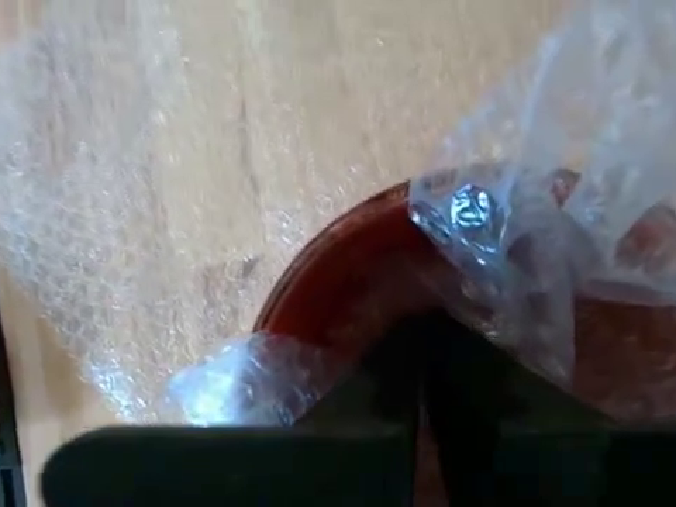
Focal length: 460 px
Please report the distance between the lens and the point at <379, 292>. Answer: Around 0.10 meters.
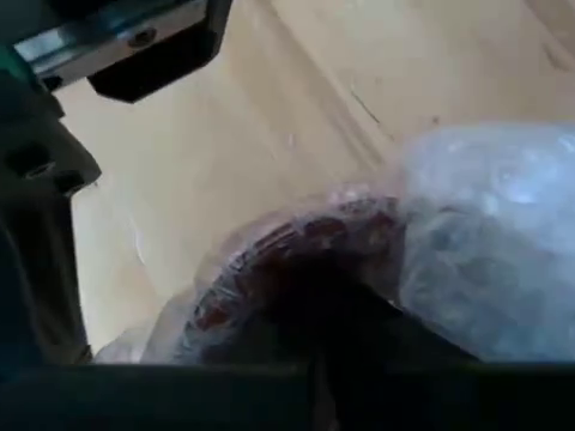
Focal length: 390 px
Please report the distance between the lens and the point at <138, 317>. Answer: Around 0.19 meters.
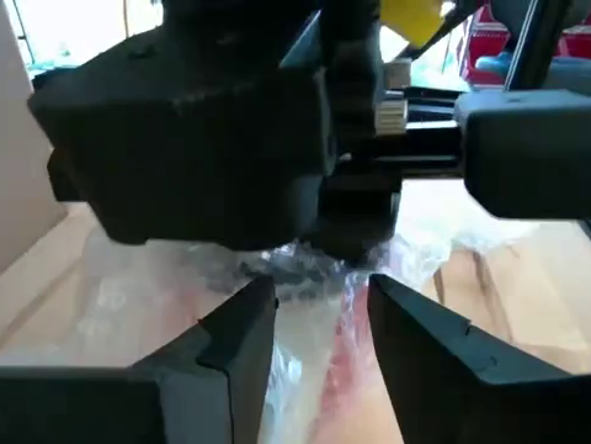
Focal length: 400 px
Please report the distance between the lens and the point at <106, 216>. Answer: Around 0.09 meters.
